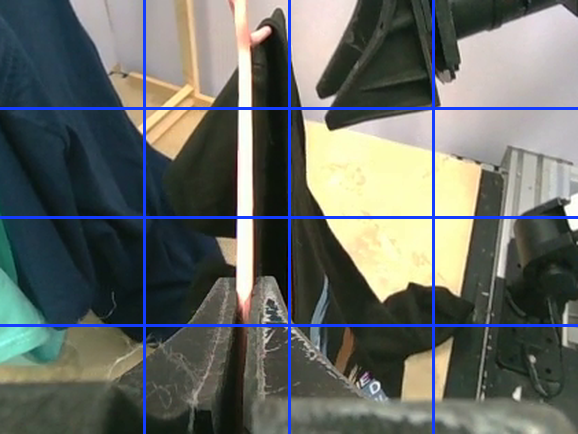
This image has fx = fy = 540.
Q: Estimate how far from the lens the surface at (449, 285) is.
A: About 69.9 centimeters
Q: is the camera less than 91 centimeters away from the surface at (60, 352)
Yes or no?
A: Yes
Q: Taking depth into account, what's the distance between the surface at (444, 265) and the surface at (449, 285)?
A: About 3.1 centimeters
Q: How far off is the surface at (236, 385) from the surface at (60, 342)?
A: About 58.6 centimeters
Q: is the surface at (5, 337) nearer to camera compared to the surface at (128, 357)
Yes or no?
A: Yes
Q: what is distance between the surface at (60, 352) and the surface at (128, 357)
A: About 7.9 centimeters
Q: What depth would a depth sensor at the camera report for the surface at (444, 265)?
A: About 71.8 centimeters
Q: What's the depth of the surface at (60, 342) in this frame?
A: About 61.5 centimeters
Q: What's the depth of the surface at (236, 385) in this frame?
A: About 9.9 centimeters
